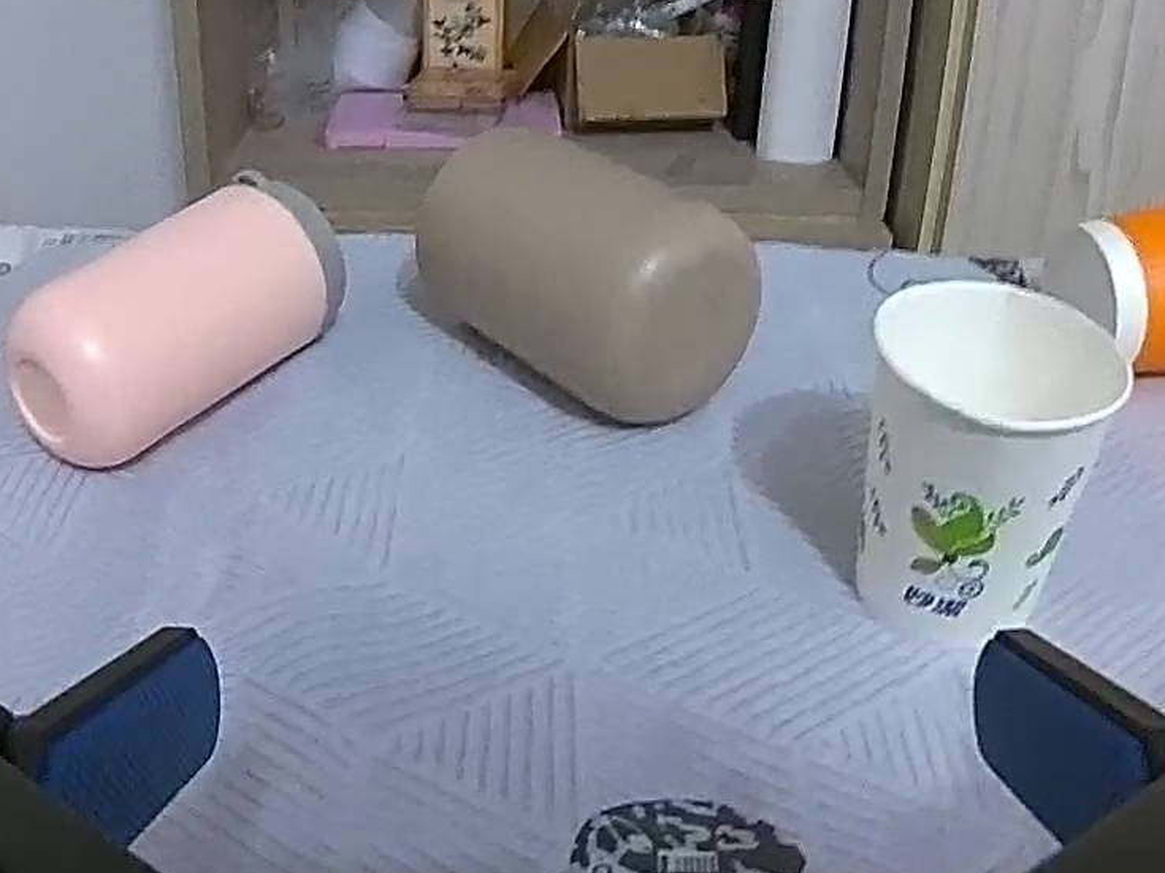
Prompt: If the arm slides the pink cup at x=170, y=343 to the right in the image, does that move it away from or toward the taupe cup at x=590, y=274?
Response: Toward

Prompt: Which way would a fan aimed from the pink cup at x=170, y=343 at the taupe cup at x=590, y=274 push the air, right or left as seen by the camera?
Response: Right

